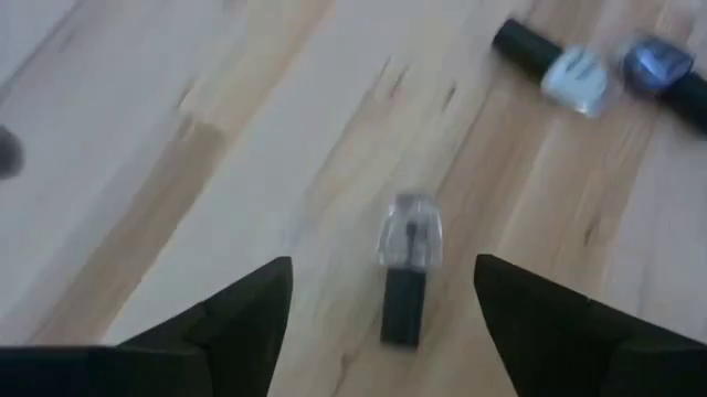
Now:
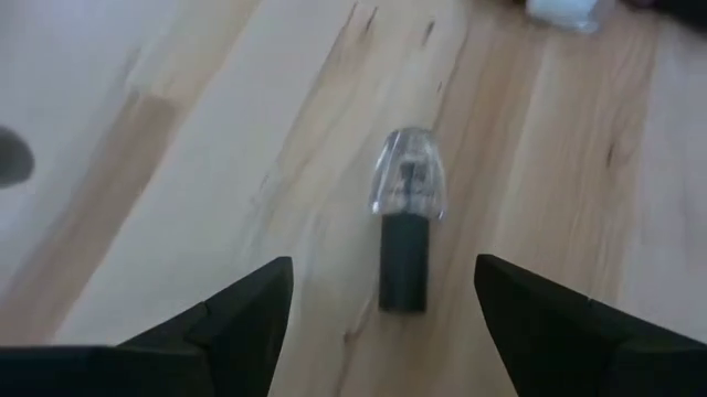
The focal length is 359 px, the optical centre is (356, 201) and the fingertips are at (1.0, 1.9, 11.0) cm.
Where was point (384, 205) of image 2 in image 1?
[390, 257]
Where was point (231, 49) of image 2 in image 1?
[275, 87]
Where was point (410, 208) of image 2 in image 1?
[411, 261]
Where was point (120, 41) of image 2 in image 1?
[180, 66]
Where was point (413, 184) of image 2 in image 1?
[415, 242]
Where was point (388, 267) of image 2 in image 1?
[387, 308]
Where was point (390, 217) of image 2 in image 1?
[394, 270]
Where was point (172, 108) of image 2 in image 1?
[220, 137]
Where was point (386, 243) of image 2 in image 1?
[388, 290]
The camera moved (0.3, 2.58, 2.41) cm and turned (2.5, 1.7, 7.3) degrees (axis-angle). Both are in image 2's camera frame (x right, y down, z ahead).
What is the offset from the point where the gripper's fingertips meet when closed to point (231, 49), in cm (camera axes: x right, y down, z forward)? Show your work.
Same point in image 1: (275, 87)
Lens distortion: small
With the camera's turn undone = (275, 87) rotated by (-2.5, -1.7, -7.3) degrees = (252, 115)
Disparity in y = 115 − 49 = 66 px
Pixels from centre = 115 − 201 = -86 px
Depth = (focal length × move down − pixels from centre × move ahead) / disparity = (359 × 2.58 − (-86) × 2.41) / 66 = (926.22 − (-207.26)) / 66 = 1133.48 / 66 = 17.2 cm
Right of the camera ≈ -6.0 cm
Down from the camera ≈ -7.4 cm
From the fingertips = (right, down, depth) − fingertips = (-6.0, -7.4, 17.2) − (1.0, 1.9, 11.0) = (-7.0, -9.3, 6.2) cm
Would closing now pinch that exact spot? no
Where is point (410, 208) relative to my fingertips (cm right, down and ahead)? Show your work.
Same point in image 1: (411, 261)
Lens distortion: small
With the camera's turn undone = (411, 261) rotated by (-2.5, -1.7, -7.3) degrees = (409, 270)
Disparity in y = 270 − 208 = 62 px
Pixels from centre = 270 − 201 = 69 px
Depth = (focal length × move down − pixels from centre × move ahead) / disparity = (359 × 2.58 − 69 × 2.41) / 62 = (926.22 − 166.29) / 62 = 759.93 / 62 = 12.3 cm
Right of the camera = (x − centre x) × depth / focal length = (410 − 356) × 12.3 / 359 = 1.9 cm
Down from the camera = (y − centre y) × depth / focal length = (208 − 201) × 12.3 / 359 = 0.2 cm
From the fingertips = (right, down, depth) − fingertips = (1.9, 0.2, 12.3) − (1.0, 1.9, 11.0) = (0.9, -1.7, 1.3) cm
Would closing now pinch that exact spot? no
